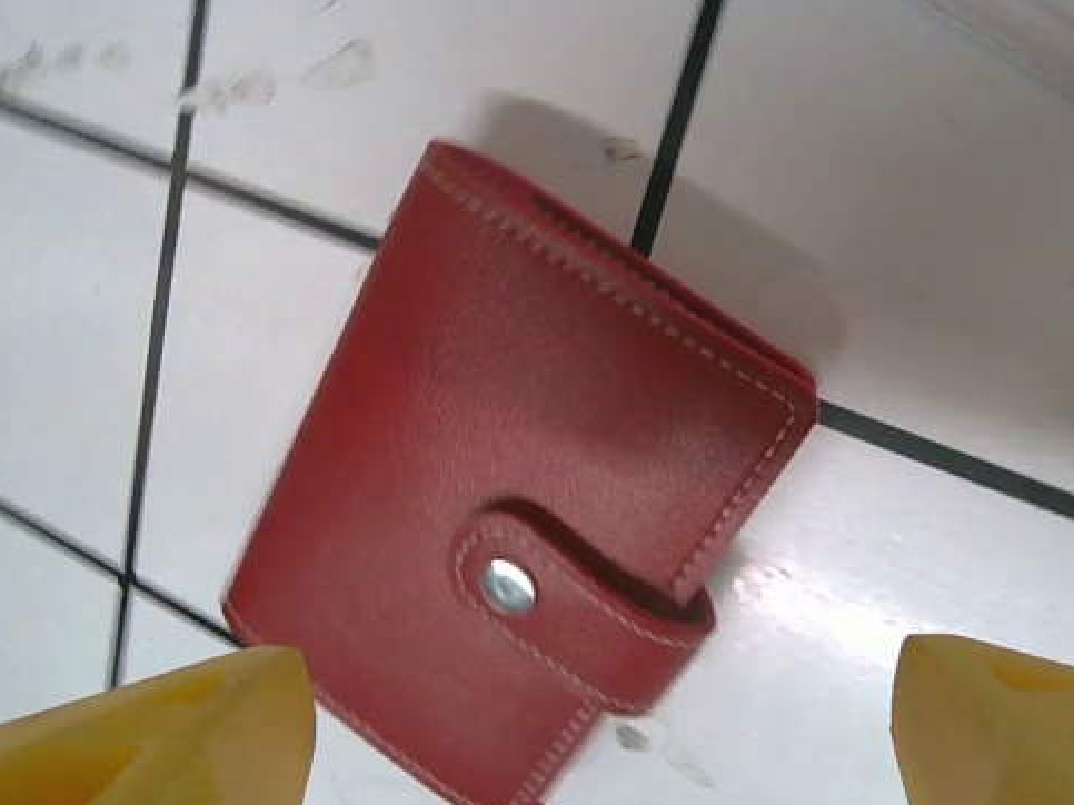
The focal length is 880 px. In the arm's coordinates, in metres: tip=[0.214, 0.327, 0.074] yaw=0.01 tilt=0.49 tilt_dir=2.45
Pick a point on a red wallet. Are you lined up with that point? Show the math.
Red wallet: at (516, 554)
Spot straight below the gripper: (707, 544)
Error right in the picture ≈ -0.029 m
Error up in the picture ≈ -0.003 m
Picture right, in the arm's axes = (cos(yaw), sin(yaw)) = (cos(0.01), sin(0.01)) = (1.000, 0.010)
Picture up, in the arm's axes = (-sin(yaw), cos(yaw)) = (-0.010, 1.000)
Move = error right × picture right + error up × picture up = -0.029 × (1.000, 0.010) + (-0.003) × (-0.010, 1.000) = (-0.029, -0.003) m
Goal = tip + move = (0.214, 0.327) + (-0.029, -0.003) = (0.185, 0.324) m
Length of the move = √((-0.029)² + (-0.003)²) = 0.029 m
Lined up (within 0.02 m)? 0.029 ≥ 0.02, so no
